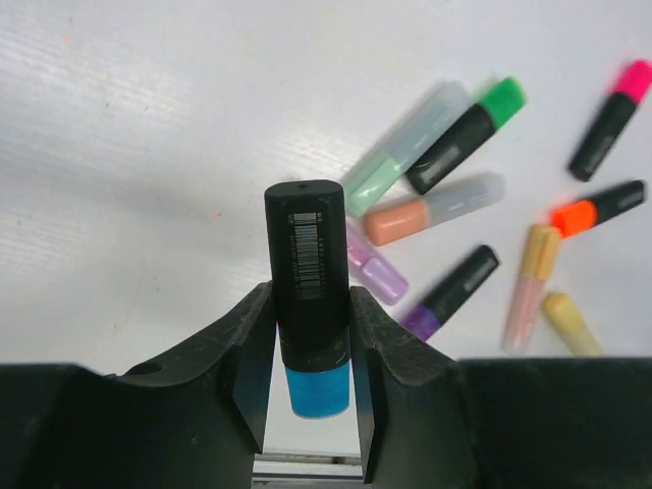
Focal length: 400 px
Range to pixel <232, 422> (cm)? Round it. Maybe 9 centimeters.
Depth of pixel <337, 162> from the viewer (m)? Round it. The camera is 0.27 meters from pixel <337, 162>.
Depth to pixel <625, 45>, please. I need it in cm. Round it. Roughly 33 centimeters from the viewpoint.
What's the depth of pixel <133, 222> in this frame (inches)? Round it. Somewhere near 9 inches.
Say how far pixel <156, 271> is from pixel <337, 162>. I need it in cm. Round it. About 13 centimeters apart.
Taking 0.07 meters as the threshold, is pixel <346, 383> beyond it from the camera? yes
